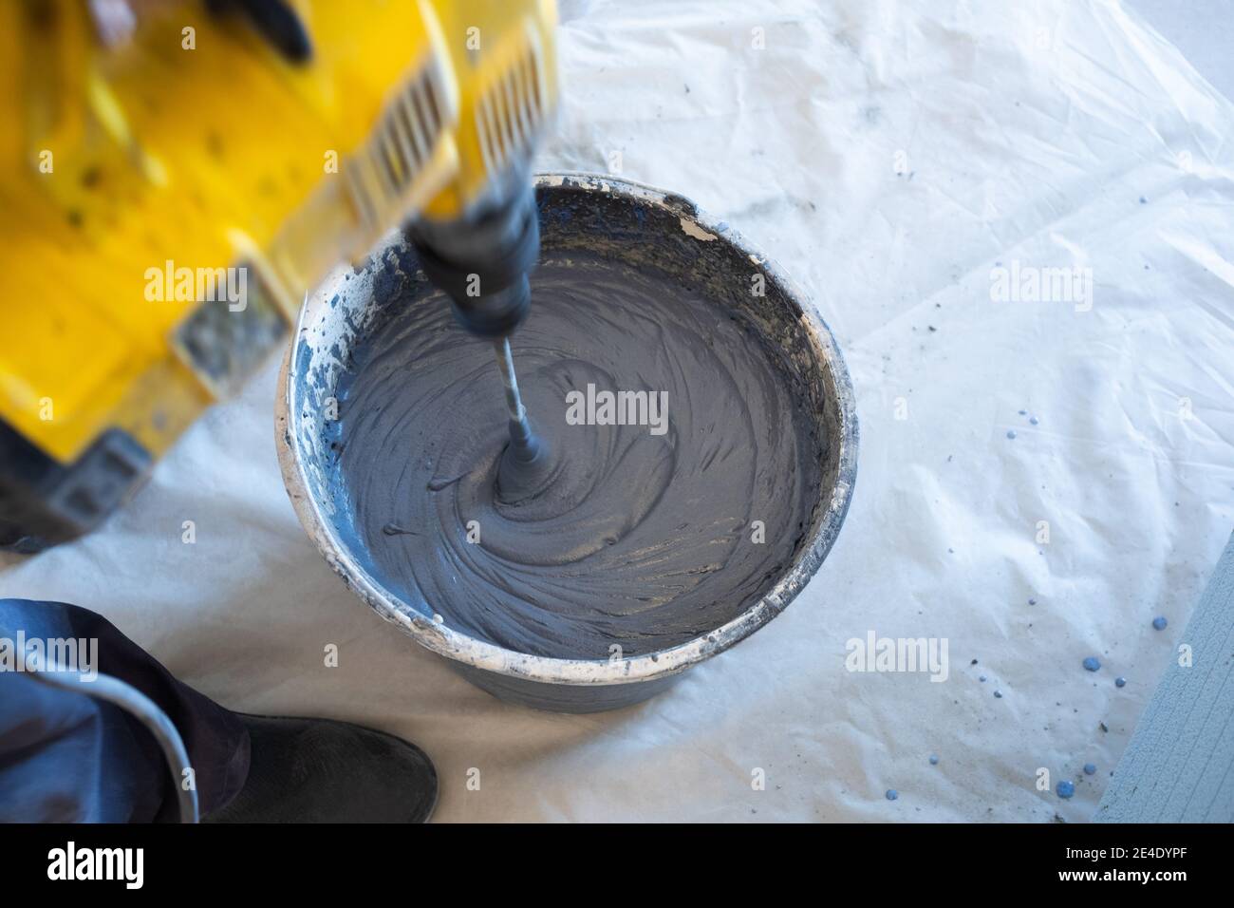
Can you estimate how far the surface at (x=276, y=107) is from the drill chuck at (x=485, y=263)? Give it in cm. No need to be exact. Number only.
13
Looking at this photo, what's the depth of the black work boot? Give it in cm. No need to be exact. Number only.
86
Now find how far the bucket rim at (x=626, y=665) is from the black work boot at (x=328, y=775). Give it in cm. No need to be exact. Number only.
28
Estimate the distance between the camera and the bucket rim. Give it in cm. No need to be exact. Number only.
69
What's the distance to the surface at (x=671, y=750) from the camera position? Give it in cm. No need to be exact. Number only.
86
